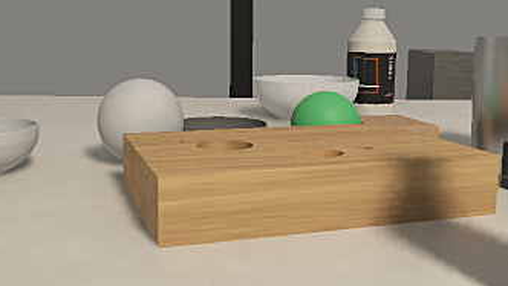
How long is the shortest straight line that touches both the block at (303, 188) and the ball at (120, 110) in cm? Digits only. 3
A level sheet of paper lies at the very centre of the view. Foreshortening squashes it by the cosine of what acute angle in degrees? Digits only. 80
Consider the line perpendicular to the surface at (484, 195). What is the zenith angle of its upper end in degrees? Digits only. 90
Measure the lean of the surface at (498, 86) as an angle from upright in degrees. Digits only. 1
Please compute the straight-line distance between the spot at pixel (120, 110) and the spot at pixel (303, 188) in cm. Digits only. 19
